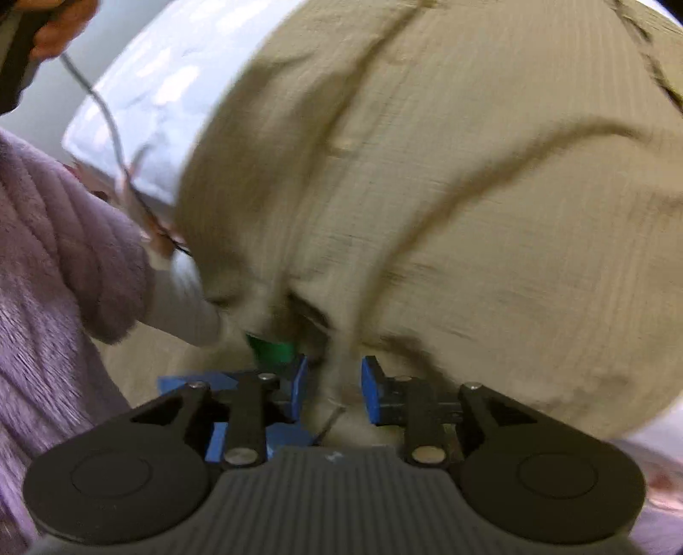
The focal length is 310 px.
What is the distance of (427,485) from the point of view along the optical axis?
0.046 meters

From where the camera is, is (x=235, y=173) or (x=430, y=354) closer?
(x=430, y=354)

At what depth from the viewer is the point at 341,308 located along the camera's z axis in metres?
0.184

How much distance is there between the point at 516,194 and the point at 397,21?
0.181 m

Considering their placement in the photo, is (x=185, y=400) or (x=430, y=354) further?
(x=430, y=354)

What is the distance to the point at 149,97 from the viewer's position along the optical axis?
341 mm

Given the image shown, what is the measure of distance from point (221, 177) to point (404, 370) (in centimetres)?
19.2

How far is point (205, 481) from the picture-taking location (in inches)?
1.78

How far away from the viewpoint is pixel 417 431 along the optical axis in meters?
0.066

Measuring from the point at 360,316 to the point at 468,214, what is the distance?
8.2cm

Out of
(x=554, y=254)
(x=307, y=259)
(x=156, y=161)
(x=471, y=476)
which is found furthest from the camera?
(x=156, y=161)

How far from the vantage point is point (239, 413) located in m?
0.073

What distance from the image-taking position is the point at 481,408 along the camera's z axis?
74 mm

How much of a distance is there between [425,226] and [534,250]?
61mm

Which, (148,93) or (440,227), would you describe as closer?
(440,227)

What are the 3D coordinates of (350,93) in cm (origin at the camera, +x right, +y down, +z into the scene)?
(1.0, -14.0, 19.9)

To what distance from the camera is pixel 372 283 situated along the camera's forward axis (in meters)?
0.177

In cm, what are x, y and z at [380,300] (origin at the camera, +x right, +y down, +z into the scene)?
(2.4, 0.6, 17.6)

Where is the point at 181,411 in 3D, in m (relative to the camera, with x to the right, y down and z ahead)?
(-0.039, 0.031, 0.070)

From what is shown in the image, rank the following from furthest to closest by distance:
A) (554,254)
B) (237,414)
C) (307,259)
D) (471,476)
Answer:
(307,259)
(554,254)
(237,414)
(471,476)

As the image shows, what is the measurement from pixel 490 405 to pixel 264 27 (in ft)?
1.467

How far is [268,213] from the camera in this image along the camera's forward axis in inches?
8.29

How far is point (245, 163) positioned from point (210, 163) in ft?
0.120
